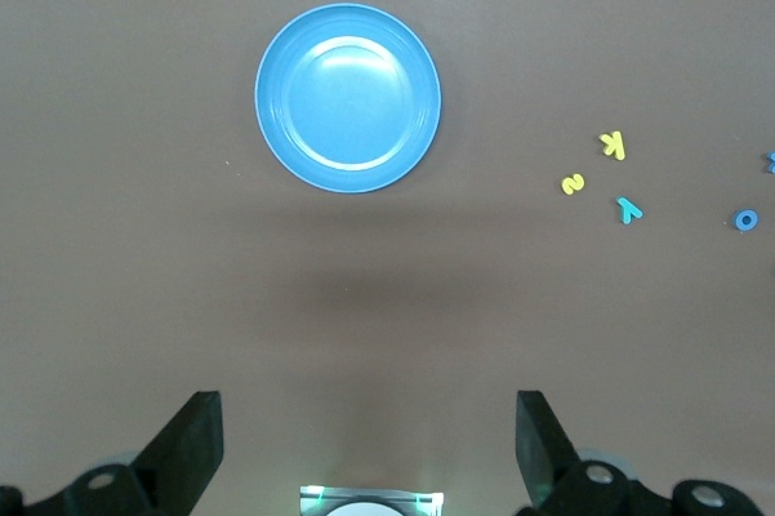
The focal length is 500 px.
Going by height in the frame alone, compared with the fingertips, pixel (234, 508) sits lower.
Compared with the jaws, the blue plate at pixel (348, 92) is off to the left.
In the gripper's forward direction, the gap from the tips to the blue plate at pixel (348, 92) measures 400 mm.
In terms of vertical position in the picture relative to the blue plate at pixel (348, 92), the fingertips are further down.
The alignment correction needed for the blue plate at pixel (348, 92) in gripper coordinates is 49 mm to the left and 161 mm up.
